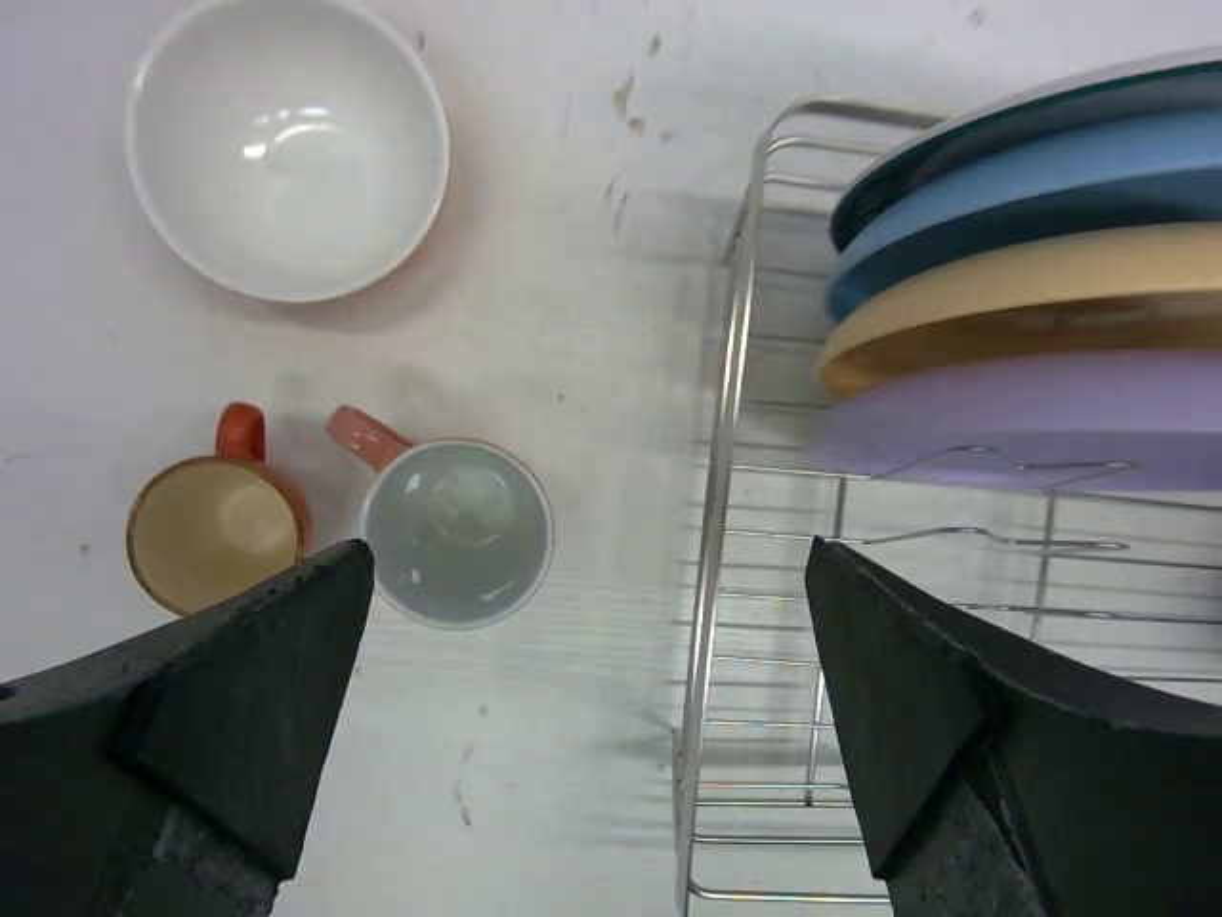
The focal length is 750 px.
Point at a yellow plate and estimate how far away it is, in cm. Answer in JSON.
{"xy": [1138, 285], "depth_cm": 18.0}
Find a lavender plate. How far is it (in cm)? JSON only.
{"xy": [1110, 419], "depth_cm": 18.3}
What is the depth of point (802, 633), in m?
0.376
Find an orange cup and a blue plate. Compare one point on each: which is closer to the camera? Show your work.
Orange cup: at (218, 524), depth ≈ 32.3 cm
Blue plate: at (1138, 170), depth ≈ 18.1 cm
Comparison: 18.1 < 32.3
Answer: blue plate
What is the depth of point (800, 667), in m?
0.377
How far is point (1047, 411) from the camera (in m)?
0.191
